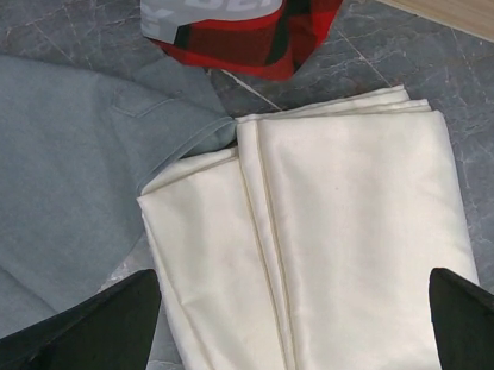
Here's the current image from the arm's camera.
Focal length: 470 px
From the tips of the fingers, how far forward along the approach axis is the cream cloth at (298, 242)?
Something like 11.0cm.

